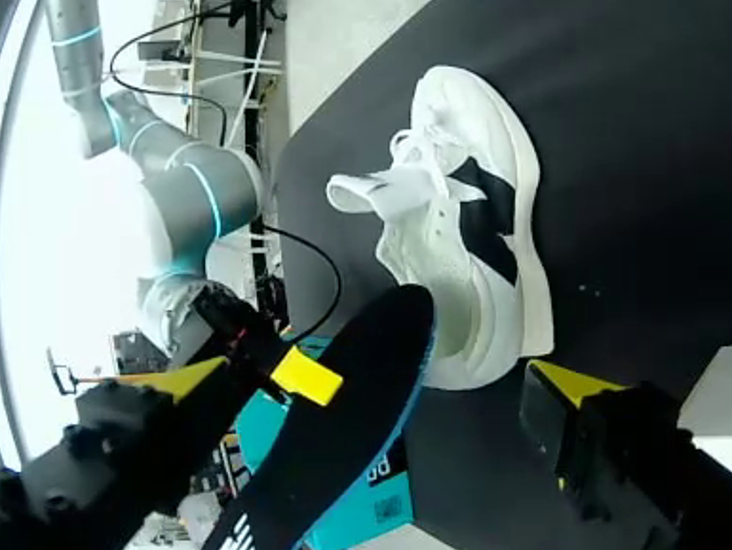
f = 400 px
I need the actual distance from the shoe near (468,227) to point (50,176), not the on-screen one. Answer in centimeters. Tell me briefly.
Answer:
Best guess: 348.1cm.
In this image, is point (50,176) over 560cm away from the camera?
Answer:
No.
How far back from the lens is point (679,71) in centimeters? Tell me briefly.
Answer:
It's about 18.8cm away.
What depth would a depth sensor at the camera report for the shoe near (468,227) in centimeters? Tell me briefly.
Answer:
Maybe 28.8cm.
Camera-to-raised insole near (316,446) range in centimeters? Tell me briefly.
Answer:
Maybe 21.4cm.
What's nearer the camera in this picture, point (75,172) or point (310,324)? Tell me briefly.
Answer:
Point (310,324), it seems.
